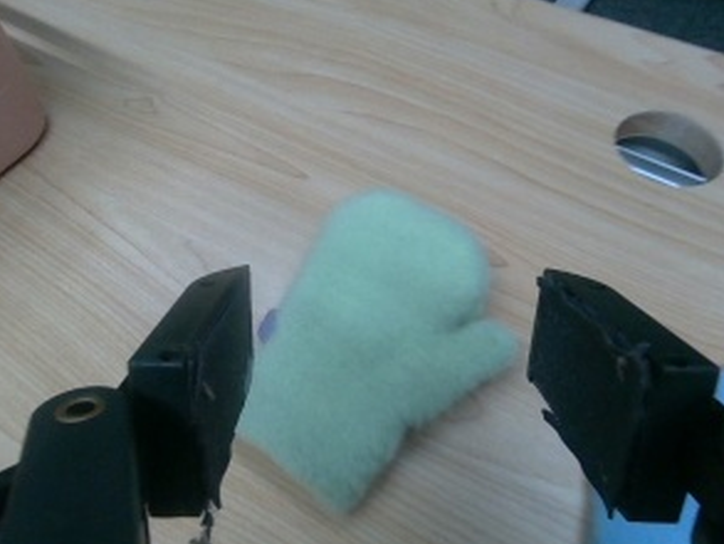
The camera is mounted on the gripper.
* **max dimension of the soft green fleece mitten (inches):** 4
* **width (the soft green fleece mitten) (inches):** 3
